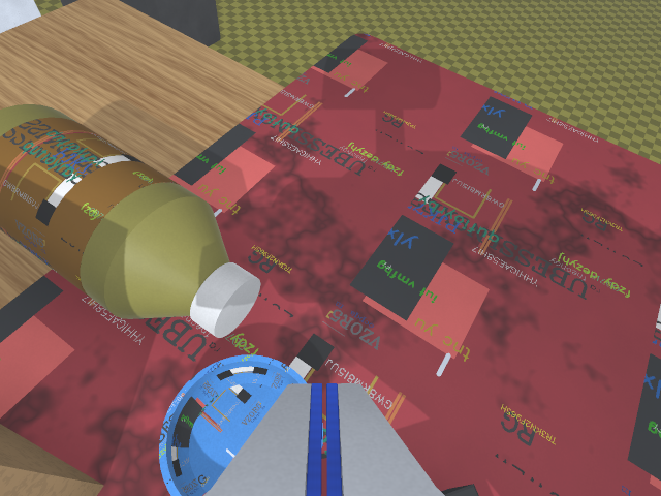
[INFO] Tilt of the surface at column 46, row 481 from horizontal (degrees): 90
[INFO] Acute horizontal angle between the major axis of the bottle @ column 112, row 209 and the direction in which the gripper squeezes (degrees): 33
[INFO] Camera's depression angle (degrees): 56
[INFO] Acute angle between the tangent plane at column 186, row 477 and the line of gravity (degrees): 28
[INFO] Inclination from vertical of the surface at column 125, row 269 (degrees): 38
